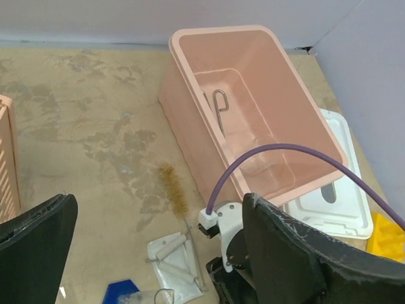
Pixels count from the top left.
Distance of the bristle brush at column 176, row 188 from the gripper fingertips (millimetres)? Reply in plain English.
The fingertips are 392 mm from the bristle brush at column 176, row 188.

